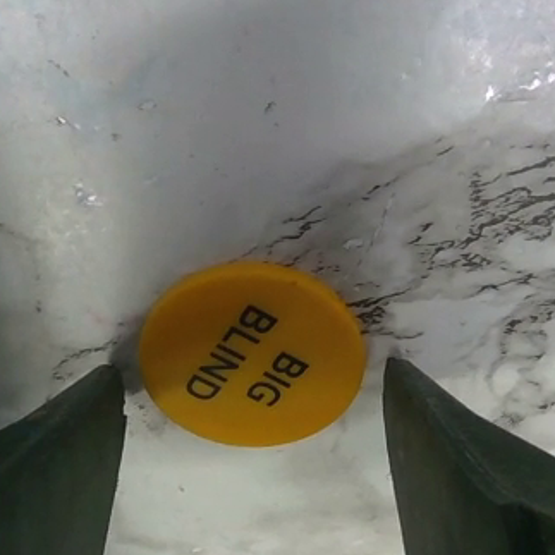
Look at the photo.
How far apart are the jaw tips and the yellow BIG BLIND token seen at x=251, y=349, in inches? approx. 0.4 inches
